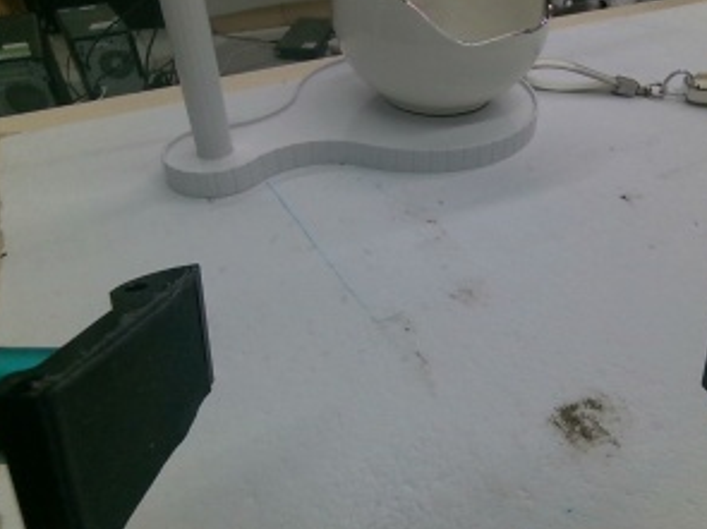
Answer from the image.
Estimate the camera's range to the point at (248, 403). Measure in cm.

19.5 cm

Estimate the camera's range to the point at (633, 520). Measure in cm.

15.4 cm

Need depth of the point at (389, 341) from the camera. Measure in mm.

214 mm

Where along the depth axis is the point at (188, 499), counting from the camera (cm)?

17.0 cm

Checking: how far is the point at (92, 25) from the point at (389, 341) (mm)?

1644 mm

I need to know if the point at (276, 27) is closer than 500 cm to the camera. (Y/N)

Y

